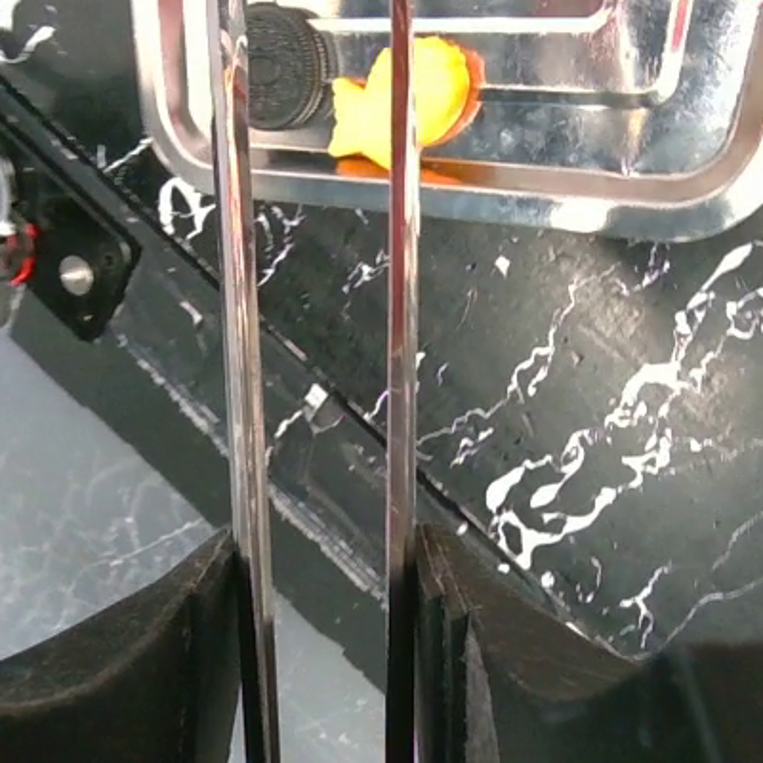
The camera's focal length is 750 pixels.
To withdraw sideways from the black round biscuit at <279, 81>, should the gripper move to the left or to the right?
right
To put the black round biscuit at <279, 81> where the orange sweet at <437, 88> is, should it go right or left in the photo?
right
